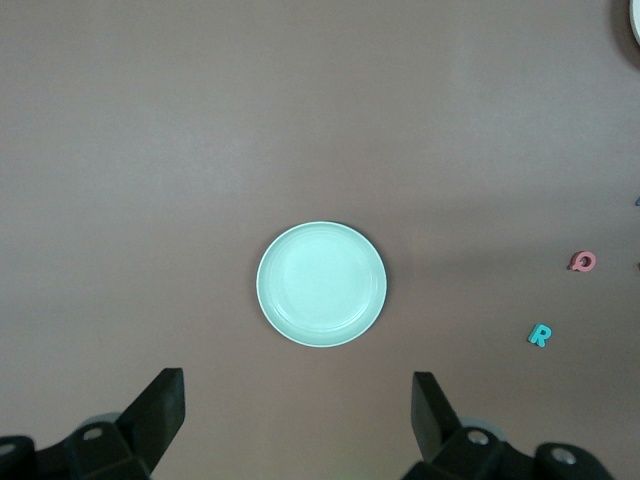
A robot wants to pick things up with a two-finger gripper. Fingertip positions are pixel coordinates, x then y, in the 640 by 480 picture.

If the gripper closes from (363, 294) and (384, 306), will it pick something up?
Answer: Yes

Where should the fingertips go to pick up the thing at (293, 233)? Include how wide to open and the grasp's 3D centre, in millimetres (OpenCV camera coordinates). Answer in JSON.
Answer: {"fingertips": [[364, 268], [387, 270]], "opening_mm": 37, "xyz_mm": [82, 40, 608]}

